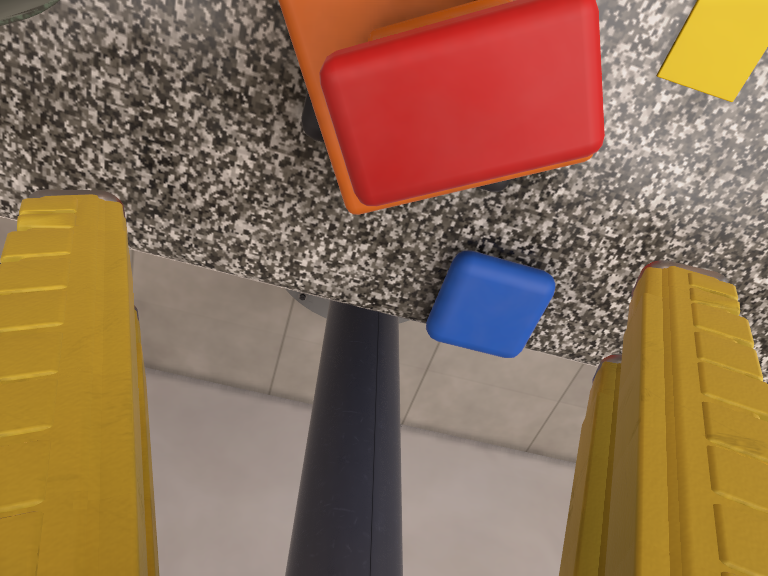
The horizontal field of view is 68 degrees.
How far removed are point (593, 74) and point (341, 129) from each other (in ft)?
0.300

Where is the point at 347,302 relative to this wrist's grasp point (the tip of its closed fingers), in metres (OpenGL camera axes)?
(-0.031, -0.010, -0.350)

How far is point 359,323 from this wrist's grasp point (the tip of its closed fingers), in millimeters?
903

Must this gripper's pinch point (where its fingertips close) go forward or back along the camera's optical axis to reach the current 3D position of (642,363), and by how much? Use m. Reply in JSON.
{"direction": "back", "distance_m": 0.044}

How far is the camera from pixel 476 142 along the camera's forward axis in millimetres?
211

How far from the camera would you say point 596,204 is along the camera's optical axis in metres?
0.441

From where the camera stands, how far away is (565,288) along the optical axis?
48.4 cm

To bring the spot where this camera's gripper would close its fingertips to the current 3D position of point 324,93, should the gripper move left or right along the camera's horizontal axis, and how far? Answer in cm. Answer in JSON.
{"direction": "left", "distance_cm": 2.1}

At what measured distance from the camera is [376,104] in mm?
204

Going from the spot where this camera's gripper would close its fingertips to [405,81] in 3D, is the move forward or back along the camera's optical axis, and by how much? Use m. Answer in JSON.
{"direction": "forward", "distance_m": 0.052}

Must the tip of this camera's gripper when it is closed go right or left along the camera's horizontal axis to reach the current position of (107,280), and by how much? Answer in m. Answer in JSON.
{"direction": "left", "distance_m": 0.049}

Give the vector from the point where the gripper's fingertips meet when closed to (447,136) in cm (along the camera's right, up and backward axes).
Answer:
(2.4, 5.9, -6.3)

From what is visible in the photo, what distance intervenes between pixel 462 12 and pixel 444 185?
114 mm

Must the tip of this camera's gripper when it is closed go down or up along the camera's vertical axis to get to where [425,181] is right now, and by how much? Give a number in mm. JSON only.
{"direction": "up", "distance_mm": 44}

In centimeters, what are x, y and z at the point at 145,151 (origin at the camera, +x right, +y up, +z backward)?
(-17.8, 10.2, -42.2)

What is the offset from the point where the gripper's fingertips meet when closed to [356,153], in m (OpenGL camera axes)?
(-0.010, 0.054, -0.067)

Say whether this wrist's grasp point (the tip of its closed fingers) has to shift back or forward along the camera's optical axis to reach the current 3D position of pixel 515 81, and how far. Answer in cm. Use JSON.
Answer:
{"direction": "forward", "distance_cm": 5.2}

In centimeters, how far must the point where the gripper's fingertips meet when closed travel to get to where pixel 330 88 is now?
9.4

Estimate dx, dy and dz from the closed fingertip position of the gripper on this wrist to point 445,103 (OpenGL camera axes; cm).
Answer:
(2.3, 6.9, -5.6)

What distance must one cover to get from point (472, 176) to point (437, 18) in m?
0.113
